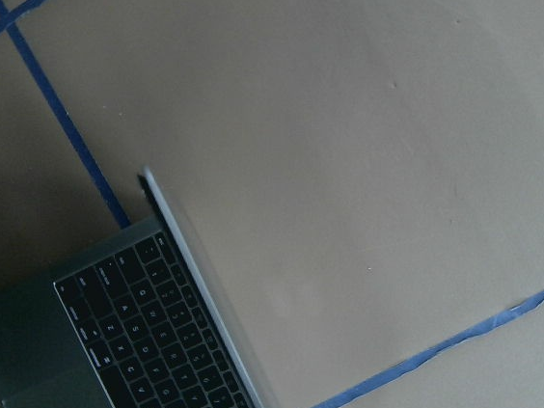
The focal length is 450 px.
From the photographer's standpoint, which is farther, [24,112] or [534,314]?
[24,112]

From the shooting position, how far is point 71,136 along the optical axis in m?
0.367

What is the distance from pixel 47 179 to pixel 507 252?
1.212 feet

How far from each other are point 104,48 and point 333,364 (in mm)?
311

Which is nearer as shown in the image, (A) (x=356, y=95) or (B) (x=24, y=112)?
(A) (x=356, y=95)

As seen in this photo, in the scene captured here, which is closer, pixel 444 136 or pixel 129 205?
pixel 444 136

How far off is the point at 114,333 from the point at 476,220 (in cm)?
29.9

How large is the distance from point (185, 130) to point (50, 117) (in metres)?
0.113

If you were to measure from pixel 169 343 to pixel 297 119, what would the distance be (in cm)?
20.6

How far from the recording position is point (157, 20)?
35.6 centimetres

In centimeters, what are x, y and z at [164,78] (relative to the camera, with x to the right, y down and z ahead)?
(-8.5, -10.0, 35.8)

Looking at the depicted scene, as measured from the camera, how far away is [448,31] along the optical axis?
1.103 feet

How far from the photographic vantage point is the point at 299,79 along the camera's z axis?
348 mm

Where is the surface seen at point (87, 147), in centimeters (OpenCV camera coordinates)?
(-15.0, -4.6, 36.6)

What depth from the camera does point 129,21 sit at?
35.8 centimetres

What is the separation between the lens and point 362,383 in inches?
13.96

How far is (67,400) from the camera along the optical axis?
37.3 cm

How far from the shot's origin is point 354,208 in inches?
13.73

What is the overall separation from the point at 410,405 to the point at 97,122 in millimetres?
337

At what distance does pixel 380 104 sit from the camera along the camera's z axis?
0.343m

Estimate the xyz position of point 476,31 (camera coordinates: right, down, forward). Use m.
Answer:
(0.152, -0.129, 0.334)
